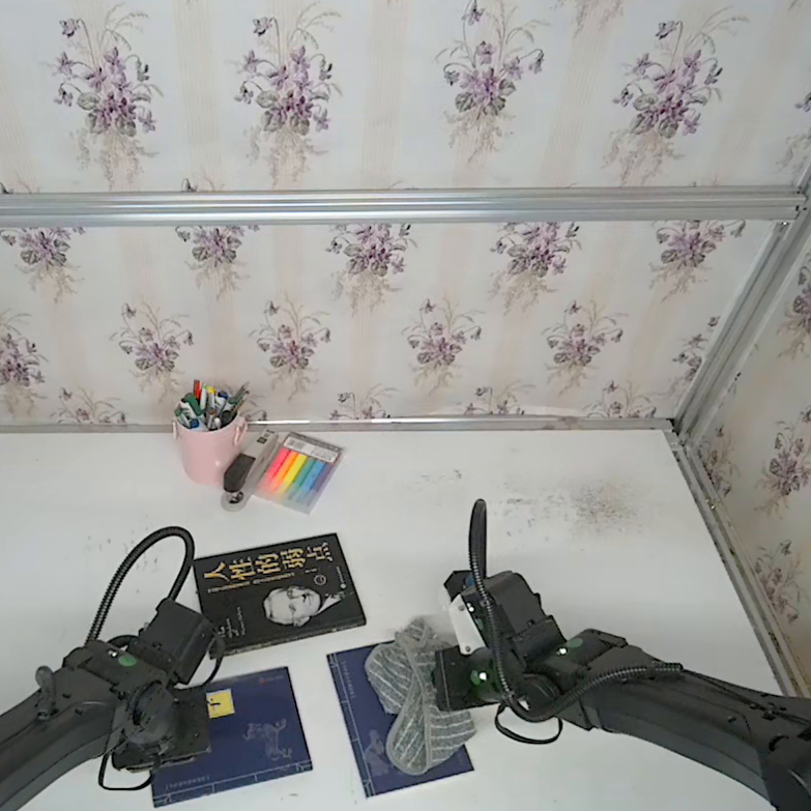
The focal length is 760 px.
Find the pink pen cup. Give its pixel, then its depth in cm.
(206, 453), 112.7 cm
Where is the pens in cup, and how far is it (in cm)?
(203, 407), 112.8 cm
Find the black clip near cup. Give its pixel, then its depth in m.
(233, 496), 1.127 m
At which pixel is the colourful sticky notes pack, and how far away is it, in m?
(297, 472), 1.165 m
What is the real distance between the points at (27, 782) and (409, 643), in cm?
52.4
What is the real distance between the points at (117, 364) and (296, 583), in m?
0.458
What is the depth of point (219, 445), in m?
1.108
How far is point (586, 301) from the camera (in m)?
1.131
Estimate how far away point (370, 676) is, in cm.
92.8
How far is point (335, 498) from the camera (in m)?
1.154
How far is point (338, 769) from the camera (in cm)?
88.1
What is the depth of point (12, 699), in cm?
55.7
